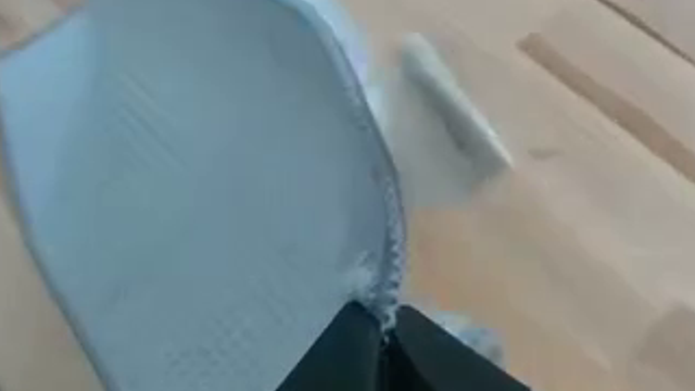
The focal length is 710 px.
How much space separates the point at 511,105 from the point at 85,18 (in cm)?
26.0

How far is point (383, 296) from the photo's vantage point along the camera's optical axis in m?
0.104

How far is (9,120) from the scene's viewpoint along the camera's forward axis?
424 millimetres

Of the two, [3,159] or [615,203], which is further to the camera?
[3,159]

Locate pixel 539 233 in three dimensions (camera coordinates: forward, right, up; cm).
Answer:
(32.4, 8.7, -1.7)

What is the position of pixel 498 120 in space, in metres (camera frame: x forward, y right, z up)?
(0.346, 0.073, 0.036)

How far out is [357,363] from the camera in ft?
0.267

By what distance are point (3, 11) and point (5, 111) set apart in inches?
3.00

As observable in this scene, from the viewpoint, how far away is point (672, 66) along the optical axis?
33.3 centimetres

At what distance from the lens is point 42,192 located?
0.397 metres

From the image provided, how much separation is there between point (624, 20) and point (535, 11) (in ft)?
0.139

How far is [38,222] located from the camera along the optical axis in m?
0.394

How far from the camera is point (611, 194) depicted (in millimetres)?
321

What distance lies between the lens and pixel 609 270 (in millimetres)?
311

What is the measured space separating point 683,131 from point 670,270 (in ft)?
0.212

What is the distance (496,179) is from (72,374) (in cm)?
23.7

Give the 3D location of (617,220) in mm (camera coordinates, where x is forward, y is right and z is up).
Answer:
(317, 120, -11)

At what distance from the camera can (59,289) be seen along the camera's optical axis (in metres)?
0.376

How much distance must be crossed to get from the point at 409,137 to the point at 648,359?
148 mm
